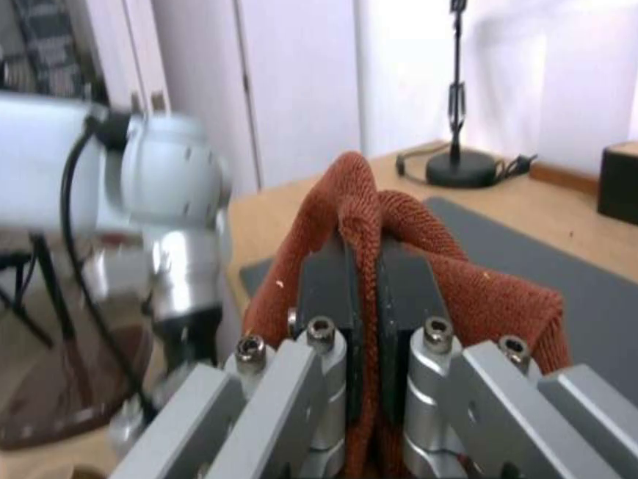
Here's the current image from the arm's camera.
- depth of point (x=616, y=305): 39 centimeters
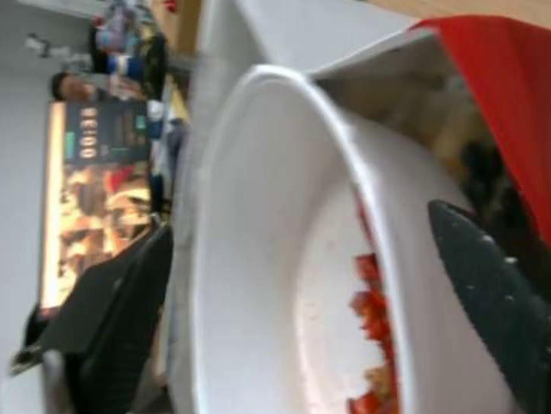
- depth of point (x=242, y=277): 34 centimeters
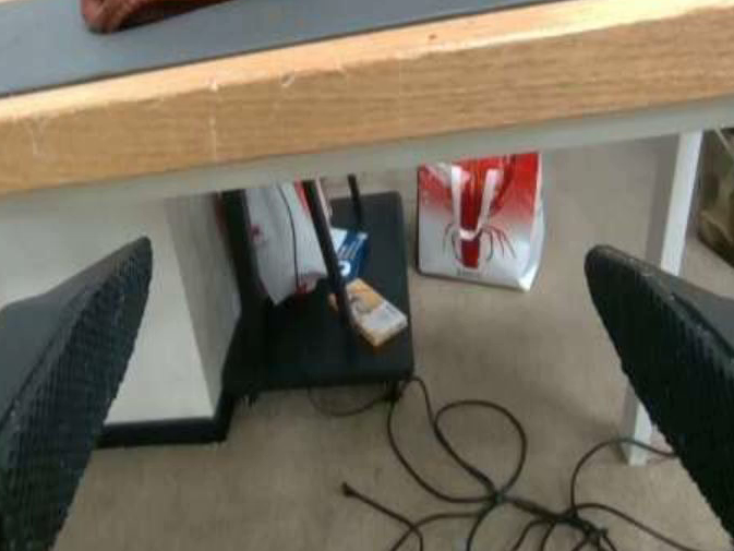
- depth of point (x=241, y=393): 121 centimeters
